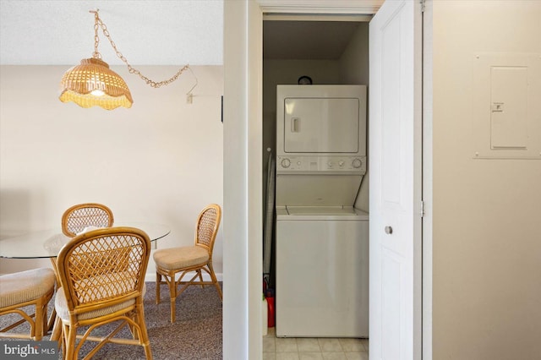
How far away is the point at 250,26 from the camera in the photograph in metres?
1.41

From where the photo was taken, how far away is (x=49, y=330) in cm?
215

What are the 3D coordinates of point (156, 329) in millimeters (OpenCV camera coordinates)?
(-919, 1206, 2197)

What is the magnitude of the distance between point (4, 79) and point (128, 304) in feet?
10.9

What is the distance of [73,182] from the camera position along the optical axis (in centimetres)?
326

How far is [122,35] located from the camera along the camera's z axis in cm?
258

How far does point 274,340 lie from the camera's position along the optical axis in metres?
2.07

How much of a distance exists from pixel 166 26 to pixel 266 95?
1115 mm

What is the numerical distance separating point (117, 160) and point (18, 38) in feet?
4.73

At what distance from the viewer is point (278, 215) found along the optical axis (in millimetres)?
2029

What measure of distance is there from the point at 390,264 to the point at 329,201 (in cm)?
101

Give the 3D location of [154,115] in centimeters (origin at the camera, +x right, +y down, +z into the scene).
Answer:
(-139, -77, 325)

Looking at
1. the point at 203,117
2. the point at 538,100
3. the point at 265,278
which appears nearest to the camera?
the point at 538,100

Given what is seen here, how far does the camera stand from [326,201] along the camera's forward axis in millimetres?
2404

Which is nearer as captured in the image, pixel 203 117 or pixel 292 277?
pixel 292 277

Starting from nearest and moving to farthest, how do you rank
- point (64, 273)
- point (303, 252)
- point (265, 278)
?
point (64, 273) → point (303, 252) → point (265, 278)

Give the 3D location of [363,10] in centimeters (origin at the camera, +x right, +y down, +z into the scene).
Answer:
(51, -94, 151)

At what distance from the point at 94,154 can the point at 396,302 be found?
136 inches

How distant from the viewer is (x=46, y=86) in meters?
3.21

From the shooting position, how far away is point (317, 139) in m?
2.20

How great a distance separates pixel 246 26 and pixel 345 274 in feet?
5.70

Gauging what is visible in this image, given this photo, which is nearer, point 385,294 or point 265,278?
point 385,294
